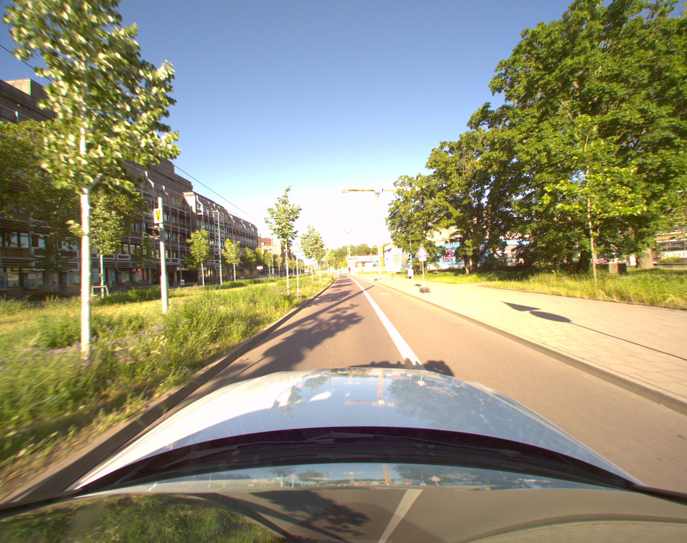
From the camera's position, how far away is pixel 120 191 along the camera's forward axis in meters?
4.08

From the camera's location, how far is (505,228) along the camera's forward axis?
91.5ft

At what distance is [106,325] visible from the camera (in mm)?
5203

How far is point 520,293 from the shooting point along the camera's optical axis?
12.4 metres

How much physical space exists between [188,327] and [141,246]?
50.5 metres

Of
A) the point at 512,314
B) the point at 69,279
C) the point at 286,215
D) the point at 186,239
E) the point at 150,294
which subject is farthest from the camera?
the point at 186,239

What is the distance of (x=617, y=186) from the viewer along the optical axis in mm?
10591

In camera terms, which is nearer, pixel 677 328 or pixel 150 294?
pixel 677 328

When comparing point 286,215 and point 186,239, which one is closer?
point 286,215

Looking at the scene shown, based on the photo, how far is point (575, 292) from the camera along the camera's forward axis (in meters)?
10.5

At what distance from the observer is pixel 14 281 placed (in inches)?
1127

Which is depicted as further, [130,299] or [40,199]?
[40,199]

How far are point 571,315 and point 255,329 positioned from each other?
8.30 metres

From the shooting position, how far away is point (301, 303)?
11.0 metres

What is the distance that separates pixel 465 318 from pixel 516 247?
21710 mm

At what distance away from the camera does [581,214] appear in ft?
41.4

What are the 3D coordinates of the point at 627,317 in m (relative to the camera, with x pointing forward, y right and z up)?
(6.24, 6.78, -1.14)

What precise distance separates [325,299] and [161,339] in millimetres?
10236

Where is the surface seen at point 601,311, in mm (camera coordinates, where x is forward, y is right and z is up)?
(7076, 6976, -1128)

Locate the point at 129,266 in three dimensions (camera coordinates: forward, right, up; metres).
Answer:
(41.05, -34.93, 0.62)

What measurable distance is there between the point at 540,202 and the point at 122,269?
53776mm

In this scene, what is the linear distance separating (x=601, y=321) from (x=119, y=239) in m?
22.3

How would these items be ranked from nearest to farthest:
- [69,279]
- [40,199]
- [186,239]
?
1. [40,199]
2. [69,279]
3. [186,239]
